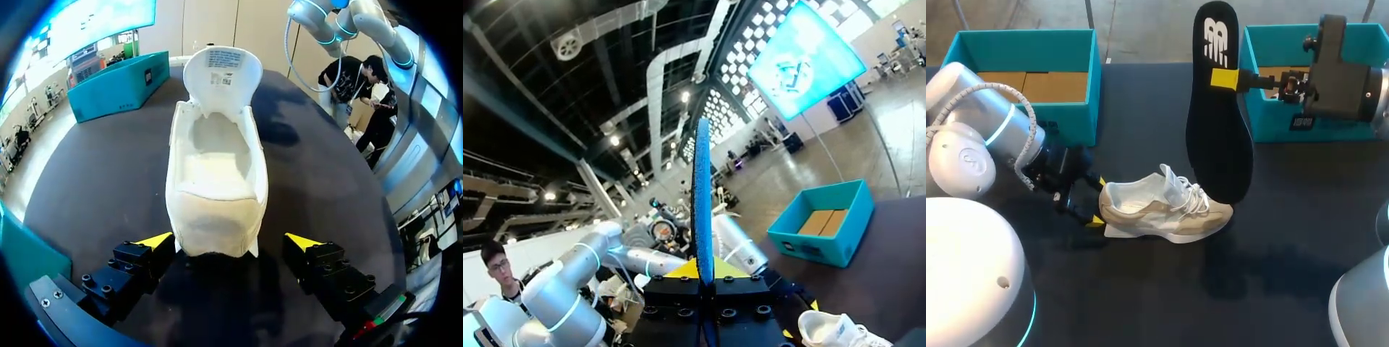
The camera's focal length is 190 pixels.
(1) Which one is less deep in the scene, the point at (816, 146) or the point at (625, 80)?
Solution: point at (816, 146)
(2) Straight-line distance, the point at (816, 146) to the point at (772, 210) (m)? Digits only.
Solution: 2.61
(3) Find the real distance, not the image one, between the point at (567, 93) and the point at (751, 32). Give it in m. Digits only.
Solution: 6.07
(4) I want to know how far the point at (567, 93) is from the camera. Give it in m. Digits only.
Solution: 4.27
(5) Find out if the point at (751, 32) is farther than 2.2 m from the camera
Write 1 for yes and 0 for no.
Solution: 1
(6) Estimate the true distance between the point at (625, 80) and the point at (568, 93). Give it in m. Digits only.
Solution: 1.85
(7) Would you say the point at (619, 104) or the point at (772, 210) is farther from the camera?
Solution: point at (619, 104)
